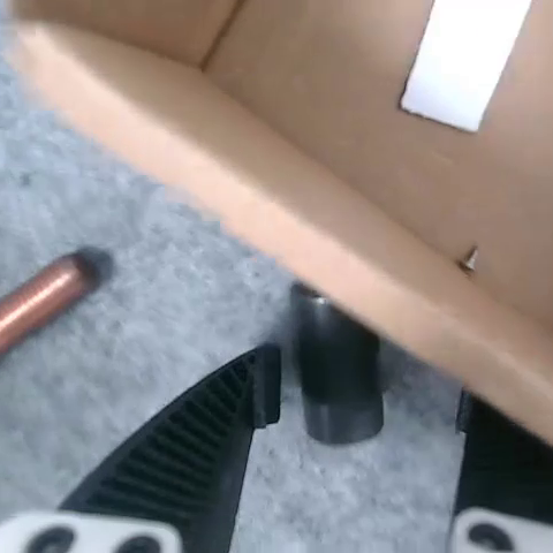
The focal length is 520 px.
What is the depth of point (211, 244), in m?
0.117
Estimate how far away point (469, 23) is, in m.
0.104
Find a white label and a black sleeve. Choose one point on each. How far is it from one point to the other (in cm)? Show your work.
White label: at (462, 53), depth ≈ 10.5 cm
Black sleeve: at (334, 362), depth ≈ 10.8 cm
Difference across the image ≈ 6.8 cm
Depth difference = 10.8 - 10.5 = 0.3 cm
Straight-line distance = sqrt(difference across the image^2 + depth difference^2) = sqrt(6.8^2 + 0.3^2) = 6.8 cm
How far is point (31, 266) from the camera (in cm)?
11.7
